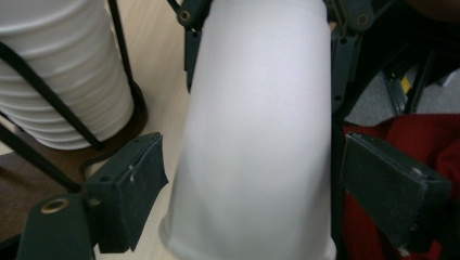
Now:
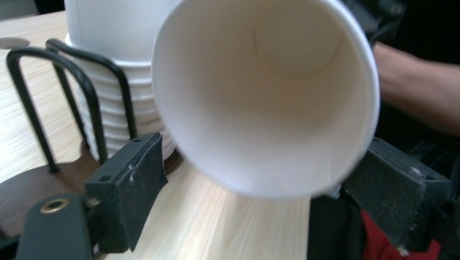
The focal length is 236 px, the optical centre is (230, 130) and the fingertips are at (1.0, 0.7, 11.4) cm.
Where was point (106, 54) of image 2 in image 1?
out of view
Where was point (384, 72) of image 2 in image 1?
out of view
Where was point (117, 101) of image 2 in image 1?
[21, 81]
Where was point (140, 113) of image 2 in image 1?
[64, 89]
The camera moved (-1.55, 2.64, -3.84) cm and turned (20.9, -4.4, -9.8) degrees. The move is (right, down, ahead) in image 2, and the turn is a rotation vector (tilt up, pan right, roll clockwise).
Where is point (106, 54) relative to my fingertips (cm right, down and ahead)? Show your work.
Same point in image 1: out of view, so can't triangulate
Depth ≈ 15.6 cm
Right of the camera = (x - centre x) * depth / focal length = (106 - 230) * 15.6 / 236 = -8.2 cm
Down from the camera = (y - centre y) * depth / focal length = (54 - 130) * 15.6 / 236 = -5.0 cm
From the fingertips = (right, down, depth) - fingertips = (-8.2, -5.0, 15.6) - (1.0, 0.7, 11.4) = (-9.2, -5.7, 4.2) cm
Would closing now pinch that exact spot? no
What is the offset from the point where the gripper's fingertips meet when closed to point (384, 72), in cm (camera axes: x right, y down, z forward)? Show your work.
Same point in image 1: out of view, so can't triangulate
Depth ≈ 28.3 cm
Right of the camera ≈ 18.7 cm
Down from the camera ≈ -7.1 cm
From the fingertips = (right, down, depth) - fingertips = (18.7, -7.1, 28.3) - (1.0, 0.7, 11.4) = (17.7, -7.8, 16.9) cm
Would closing now pinch that exact spot? no
